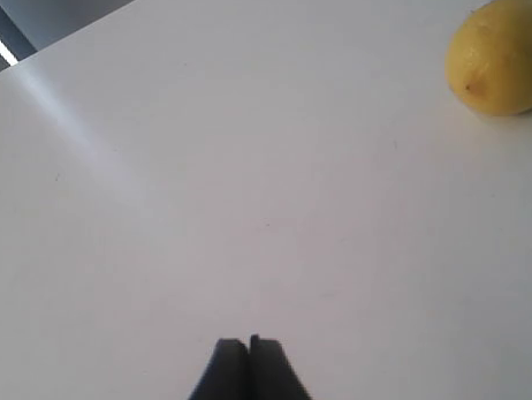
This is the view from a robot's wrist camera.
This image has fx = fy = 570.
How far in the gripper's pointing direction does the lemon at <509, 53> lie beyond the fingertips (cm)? Approximately 17.8 cm.
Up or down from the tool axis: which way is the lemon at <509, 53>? Up.
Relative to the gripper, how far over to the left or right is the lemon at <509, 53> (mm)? Right by 124 mm.
